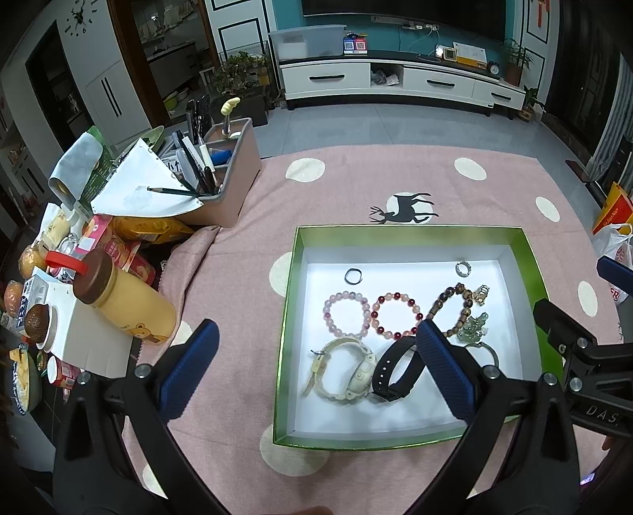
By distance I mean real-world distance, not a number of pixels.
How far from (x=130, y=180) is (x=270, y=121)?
1.416m

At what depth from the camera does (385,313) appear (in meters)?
0.257

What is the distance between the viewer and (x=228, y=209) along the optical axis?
1.099ft

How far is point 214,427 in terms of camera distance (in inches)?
7.74

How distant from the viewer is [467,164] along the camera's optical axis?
1.297 feet

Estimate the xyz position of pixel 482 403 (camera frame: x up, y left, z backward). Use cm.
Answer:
(-4.5, -5.0, -4.9)

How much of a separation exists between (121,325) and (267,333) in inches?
6.92

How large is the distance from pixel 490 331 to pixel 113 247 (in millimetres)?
482

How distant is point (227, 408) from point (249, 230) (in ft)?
0.793

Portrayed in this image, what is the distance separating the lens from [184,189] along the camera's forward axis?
0.289 metres

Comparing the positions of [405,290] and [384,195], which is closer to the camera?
[405,290]

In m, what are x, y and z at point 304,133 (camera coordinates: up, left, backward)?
(0.708, 0.075, -1.343)

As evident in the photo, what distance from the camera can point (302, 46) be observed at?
3.771 feet

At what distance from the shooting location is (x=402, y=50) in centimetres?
132.2

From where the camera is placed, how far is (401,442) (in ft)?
0.437

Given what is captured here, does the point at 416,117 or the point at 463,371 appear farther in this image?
the point at 416,117
